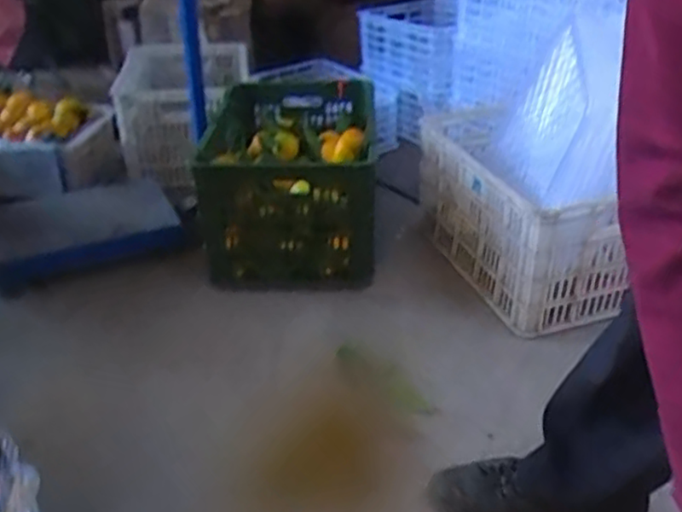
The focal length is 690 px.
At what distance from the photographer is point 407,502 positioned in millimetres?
974

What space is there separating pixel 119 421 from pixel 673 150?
97.5 cm

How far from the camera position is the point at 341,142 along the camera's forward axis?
1322 millimetres

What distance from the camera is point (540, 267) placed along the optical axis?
45.28 inches

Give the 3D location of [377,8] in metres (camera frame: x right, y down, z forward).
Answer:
(0.097, -0.662, 1.831)

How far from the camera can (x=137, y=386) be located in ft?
3.79

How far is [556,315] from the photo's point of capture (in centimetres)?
121.5

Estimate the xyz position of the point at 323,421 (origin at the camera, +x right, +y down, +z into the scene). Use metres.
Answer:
(-0.028, 0.262, 1.083)

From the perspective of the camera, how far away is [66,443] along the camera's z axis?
104.6 centimetres

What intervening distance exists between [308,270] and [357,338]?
18.5cm

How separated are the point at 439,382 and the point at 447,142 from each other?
48.2 centimetres

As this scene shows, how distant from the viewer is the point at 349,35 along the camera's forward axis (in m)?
2.05

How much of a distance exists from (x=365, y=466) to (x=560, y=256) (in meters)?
0.47

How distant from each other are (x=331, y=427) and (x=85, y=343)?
0.46 m

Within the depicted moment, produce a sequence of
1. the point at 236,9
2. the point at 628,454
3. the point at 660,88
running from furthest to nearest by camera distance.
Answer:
1. the point at 236,9
2. the point at 628,454
3. the point at 660,88

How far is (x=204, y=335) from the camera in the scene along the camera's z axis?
122.3 centimetres

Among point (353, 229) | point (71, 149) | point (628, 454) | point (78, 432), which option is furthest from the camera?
point (71, 149)

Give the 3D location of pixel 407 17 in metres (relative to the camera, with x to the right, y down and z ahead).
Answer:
(0.180, -0.651, 1.871)

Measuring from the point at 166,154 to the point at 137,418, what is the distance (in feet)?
2.30

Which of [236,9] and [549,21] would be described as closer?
[549,21]

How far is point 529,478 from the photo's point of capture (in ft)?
2.83

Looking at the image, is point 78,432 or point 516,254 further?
point 516,254

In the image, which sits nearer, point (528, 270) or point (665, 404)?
point (665, 404)
